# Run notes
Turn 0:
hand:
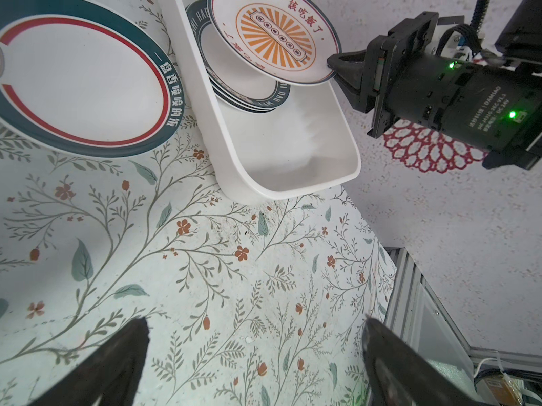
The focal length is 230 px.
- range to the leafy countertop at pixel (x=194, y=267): 9.3 inches
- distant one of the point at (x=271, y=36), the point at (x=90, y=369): the point at (x=271, y=36)
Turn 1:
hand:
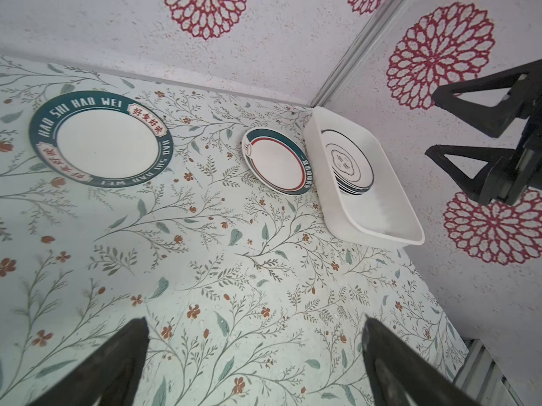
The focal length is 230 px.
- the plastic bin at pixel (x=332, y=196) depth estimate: 18.7 inches
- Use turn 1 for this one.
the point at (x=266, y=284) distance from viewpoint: 13.9 inches
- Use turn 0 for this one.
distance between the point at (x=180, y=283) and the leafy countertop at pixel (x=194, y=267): 0.8 inches
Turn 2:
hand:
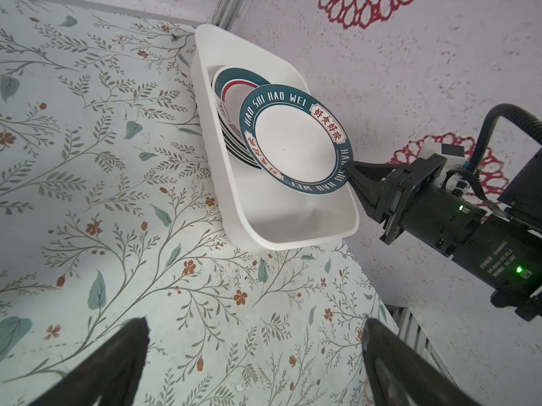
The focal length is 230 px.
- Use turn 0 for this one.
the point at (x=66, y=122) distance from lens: 7.7 inches
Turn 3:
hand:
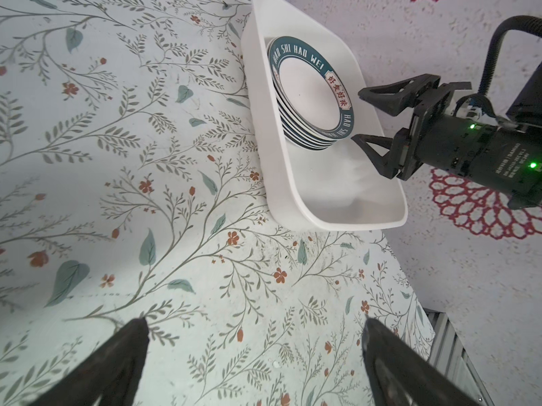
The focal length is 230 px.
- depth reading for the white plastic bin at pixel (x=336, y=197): 15.4 inches
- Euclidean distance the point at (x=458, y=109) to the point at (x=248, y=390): 14.1 inches
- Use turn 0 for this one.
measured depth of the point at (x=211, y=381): 8.5 inches
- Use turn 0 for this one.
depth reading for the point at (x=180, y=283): 8.8 inches
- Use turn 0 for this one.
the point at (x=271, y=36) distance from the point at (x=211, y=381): 14.7 inches
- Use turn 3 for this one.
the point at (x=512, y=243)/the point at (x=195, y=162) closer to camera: the point at (x=195, y=162)
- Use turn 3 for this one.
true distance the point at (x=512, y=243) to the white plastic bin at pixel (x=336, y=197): 11.2 inches
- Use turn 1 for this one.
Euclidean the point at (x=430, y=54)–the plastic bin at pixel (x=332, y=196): 16.8 inches
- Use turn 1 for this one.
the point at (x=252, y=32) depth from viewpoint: 19.8 inches
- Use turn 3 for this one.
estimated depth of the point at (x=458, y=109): 10.4 inches
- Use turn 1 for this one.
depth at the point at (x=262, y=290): 13.6 inches
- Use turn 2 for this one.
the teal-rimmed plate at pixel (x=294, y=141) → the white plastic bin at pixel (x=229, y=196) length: 5.4 inches
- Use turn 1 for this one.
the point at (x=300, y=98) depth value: 29.4 inches
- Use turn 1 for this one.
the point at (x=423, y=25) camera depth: 22.5 inches
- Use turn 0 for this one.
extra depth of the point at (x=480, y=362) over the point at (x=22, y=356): 15.5 inches
